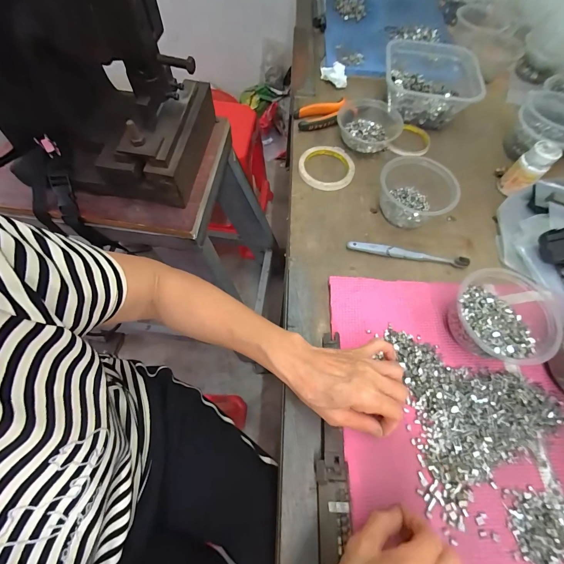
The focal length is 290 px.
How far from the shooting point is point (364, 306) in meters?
0.402

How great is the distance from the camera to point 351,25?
0.709m

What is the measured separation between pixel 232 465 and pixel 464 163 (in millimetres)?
678

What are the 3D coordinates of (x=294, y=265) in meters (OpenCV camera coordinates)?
(0.019, -0.024, 0.439)

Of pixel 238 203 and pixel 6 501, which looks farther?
pixel 238 203

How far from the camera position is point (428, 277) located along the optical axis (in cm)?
44.4

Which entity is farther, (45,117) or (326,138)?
(326,138)

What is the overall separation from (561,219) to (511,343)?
293 millimetres

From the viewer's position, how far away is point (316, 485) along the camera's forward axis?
0.321m

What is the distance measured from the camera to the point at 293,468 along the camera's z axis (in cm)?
32.5

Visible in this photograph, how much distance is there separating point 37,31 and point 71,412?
1.381 ft

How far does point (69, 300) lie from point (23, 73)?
36.8 centimetres

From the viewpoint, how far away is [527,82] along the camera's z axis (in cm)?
65.6

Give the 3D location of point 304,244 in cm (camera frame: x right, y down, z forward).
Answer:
(3.5, -5.8, 45.3)

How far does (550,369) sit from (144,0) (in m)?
0.666

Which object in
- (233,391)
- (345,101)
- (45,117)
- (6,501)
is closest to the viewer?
(6,501)

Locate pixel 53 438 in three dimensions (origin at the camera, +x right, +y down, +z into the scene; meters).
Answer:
(-0.164, 0.112, 0.211)

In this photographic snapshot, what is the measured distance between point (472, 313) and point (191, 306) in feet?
1.074

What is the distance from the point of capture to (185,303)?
337 millimetres

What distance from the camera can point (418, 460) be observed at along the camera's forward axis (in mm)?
324

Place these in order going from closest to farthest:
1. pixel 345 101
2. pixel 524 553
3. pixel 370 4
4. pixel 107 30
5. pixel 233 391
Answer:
1. pixel 524 553
2. pixel 107 30
3. pixel 345 101
4. pixel 370 4
5. pixel 233 391

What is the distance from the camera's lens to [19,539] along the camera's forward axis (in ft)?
0.673

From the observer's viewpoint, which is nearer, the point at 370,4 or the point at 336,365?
the point at 336,365
